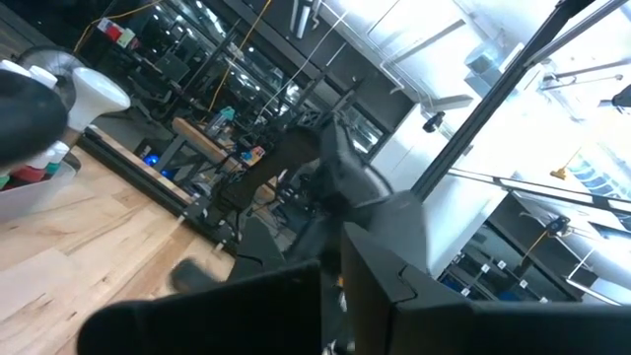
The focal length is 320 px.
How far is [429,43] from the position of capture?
11.630 ft

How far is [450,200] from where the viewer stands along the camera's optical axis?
3.994 meters

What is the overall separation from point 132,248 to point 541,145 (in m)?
3.700

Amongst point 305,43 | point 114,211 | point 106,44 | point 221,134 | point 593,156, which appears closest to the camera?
point 114,211

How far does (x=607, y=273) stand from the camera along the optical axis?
13.948 ft

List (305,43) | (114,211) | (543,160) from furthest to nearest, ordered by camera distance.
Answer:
(305,43)
(543,160)
(114,211)

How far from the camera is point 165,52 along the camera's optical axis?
3.764 m

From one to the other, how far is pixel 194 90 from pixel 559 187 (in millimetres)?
4125

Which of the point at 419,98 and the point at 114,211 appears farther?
the point at 419,98

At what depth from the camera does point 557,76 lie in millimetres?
2703

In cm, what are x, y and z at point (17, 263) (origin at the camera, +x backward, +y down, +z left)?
(-34.6, 9.1, 32.9)

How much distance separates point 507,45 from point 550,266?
3.299 metres

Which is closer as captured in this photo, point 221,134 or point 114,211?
point 114,211

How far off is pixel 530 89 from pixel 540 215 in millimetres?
2210

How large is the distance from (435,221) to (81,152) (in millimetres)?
3910

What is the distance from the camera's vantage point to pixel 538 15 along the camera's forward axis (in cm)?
231.0

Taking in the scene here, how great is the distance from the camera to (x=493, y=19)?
8.643 feet

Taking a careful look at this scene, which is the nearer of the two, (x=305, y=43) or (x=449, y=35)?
(x=449, y=35)

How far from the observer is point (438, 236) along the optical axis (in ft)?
13.028

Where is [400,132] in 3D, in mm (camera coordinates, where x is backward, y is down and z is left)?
(-4279, -646, -1111)

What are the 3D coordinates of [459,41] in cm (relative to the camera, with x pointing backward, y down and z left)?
(-324.3, -142.2, -145.4)

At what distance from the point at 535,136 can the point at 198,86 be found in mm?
3726

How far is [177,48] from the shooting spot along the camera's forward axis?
148.92 inches
